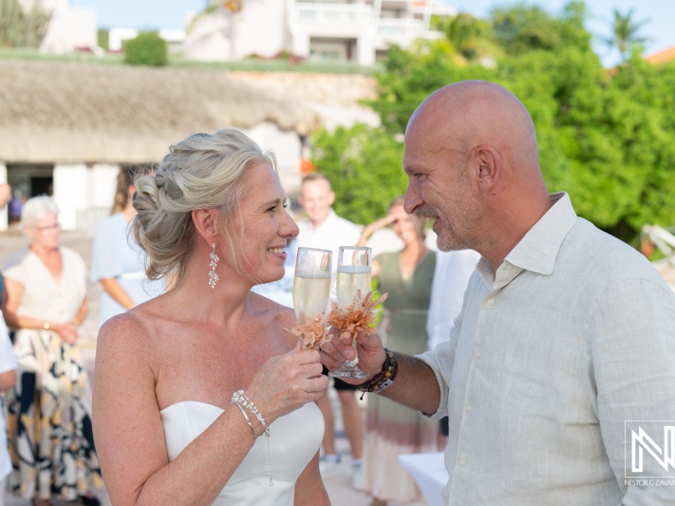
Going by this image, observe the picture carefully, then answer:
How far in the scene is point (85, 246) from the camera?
21.4m

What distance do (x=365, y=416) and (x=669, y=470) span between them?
653 centimetres

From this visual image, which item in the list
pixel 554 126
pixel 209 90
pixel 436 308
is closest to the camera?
pixel 436 308

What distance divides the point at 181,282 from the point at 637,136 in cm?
2523

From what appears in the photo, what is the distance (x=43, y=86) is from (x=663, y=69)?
22.8 meters

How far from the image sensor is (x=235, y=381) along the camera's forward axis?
2.36 m

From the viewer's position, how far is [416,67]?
2646 centimetres

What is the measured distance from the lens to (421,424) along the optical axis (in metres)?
5.85

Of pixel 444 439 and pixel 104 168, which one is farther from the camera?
pixel 104 168

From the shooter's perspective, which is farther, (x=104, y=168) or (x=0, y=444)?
(x=104, y=168)

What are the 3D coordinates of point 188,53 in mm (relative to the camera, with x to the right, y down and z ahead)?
(-9405, -12579, 46770)

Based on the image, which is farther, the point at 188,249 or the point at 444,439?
the point at 444,439

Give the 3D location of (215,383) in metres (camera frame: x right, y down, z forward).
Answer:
(-0.38, 0.40, 2.30)

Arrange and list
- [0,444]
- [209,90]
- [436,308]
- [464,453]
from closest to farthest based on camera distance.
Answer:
[464,453], [0,444], [436,308], [209,90]

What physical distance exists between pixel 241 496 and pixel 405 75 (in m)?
27.6

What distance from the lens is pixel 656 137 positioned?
970 inches

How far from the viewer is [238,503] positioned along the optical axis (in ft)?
7.50

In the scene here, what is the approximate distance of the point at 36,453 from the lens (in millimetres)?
5525

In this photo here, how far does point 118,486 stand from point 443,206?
1171 mm

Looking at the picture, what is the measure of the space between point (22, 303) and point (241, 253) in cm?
384

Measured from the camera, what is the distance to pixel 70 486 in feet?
18.2

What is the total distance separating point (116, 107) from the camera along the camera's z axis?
94.4 feet

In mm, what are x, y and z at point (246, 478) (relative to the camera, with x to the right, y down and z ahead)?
(-284, 703, 2311)
